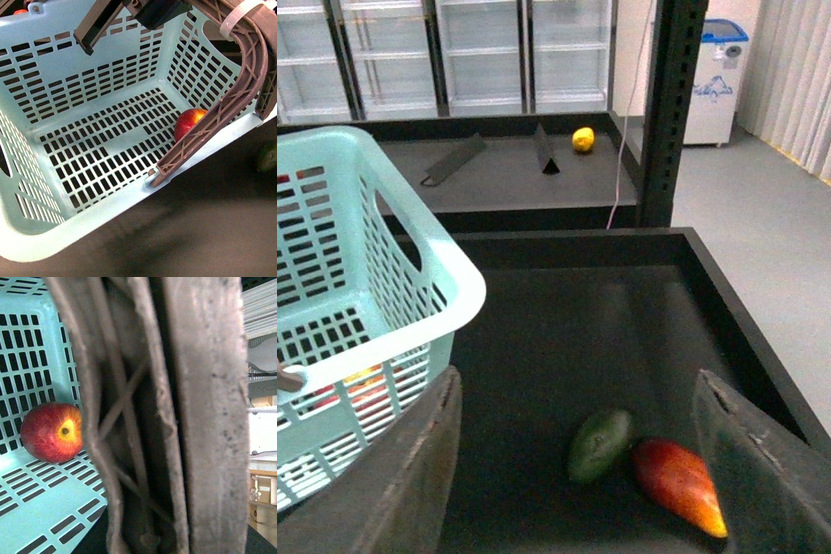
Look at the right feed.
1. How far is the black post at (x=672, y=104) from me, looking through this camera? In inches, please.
30.1 inches
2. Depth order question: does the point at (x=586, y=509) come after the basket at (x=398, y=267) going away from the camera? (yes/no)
yes
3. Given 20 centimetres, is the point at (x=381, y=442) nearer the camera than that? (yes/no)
yes
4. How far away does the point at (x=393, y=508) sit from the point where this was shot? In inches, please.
2.7 inches
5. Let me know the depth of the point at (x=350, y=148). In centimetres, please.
42.9 centimetres
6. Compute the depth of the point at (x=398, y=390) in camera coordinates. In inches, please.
13.7 inches
